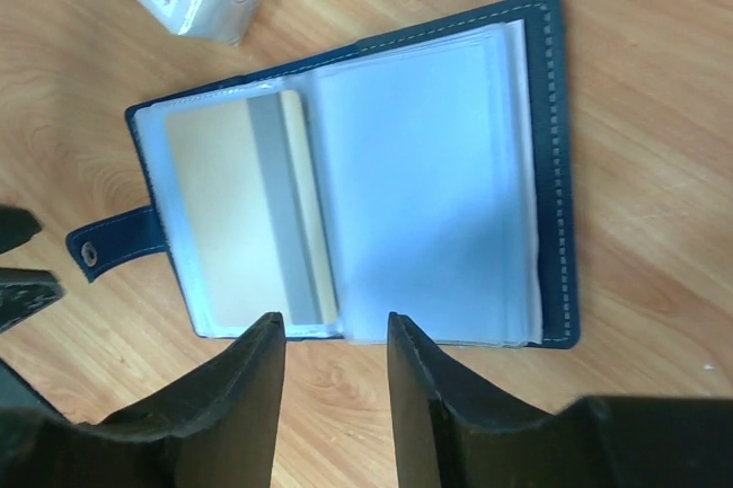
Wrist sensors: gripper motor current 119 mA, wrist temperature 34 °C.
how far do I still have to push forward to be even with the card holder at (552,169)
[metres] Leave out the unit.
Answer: 0.028
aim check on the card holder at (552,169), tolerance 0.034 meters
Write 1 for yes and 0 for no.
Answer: 0
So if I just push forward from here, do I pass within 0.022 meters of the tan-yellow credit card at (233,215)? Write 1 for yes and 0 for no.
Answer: 0
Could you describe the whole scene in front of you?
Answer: I'm looking down at a light wood-grain surface where a dark blue, stitched card holder lies open, with a tan card bearing a grey stripe in its left sleeve. A whitish object is partly visible at the top left, and some dark objects are at the left edge. My two black gripper fingers come in from the bottom.
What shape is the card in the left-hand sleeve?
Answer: It is a rectangle with rounded corners.
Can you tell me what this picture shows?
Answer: It shows an open dark blue card holder with clear plastic sleeves and a tan card inside, lying on a wood-grain surface below my black gripper fingers.
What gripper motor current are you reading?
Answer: 119 mA
